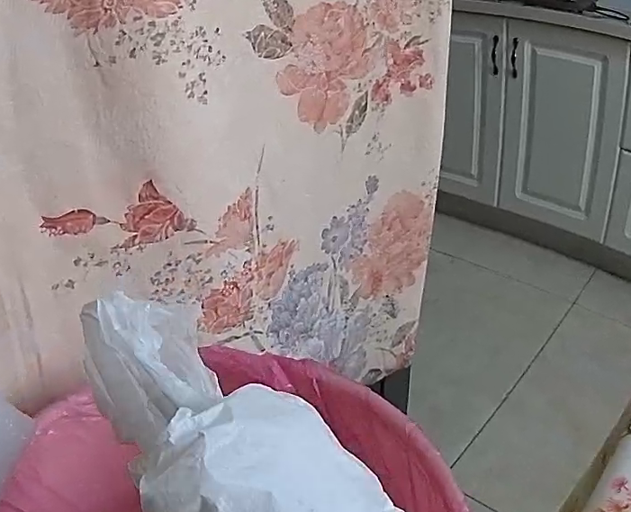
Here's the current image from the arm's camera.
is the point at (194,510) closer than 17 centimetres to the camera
yep
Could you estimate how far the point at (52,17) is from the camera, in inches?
approximately 10.4 inches
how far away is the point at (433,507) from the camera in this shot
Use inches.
approximately 8.5 inches
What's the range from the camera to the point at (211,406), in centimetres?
approximately 11.2 centimetres
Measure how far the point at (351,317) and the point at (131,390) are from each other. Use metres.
approximately 0.451 metres
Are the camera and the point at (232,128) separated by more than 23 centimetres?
yep
